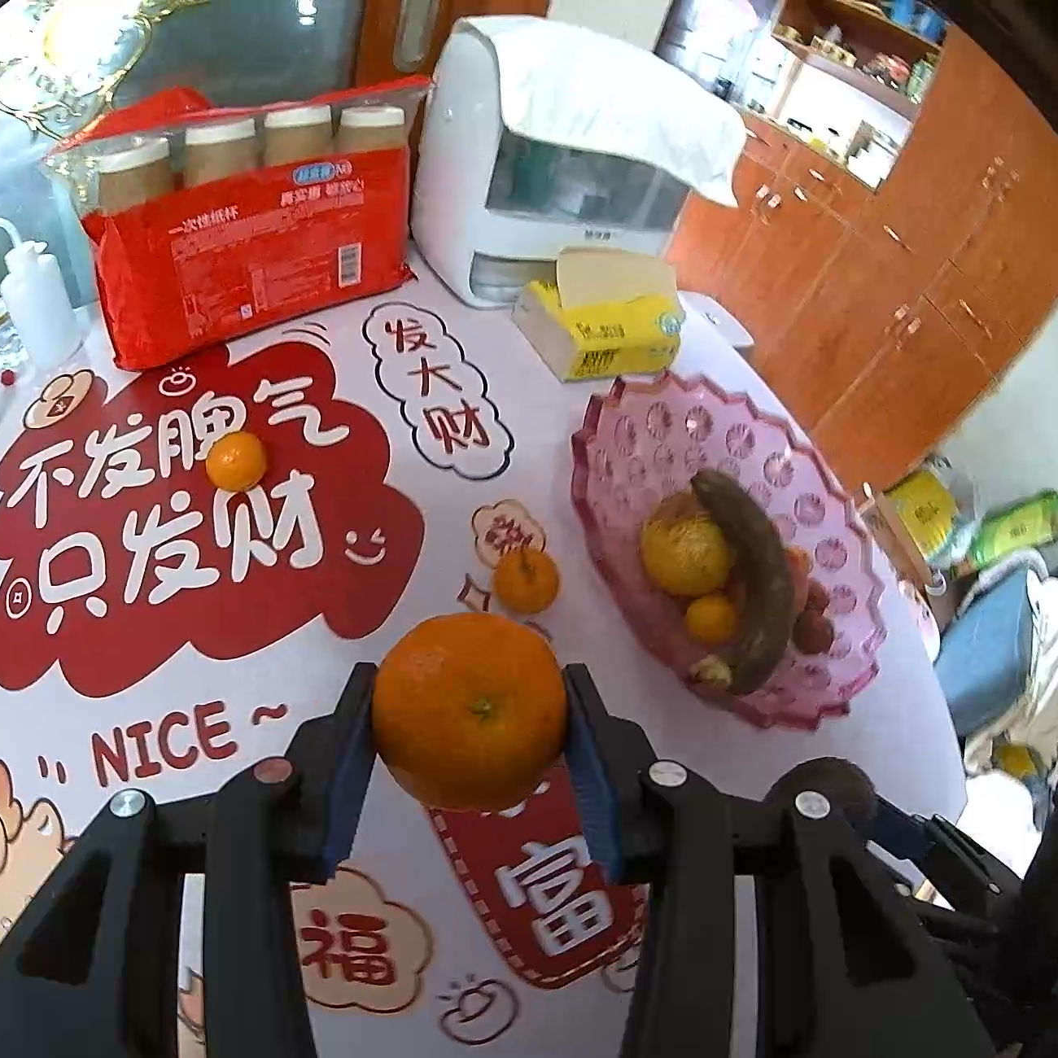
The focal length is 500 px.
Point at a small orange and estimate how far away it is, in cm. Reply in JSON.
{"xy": [467, 703], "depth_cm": 9.4}
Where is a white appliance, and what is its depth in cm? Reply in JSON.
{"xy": [557, 137], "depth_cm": 27.4}
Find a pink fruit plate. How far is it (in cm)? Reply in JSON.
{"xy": [644, 439], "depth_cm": 35.4}
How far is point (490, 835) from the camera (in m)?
0.24
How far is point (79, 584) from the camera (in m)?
0.26
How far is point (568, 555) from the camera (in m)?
0.34
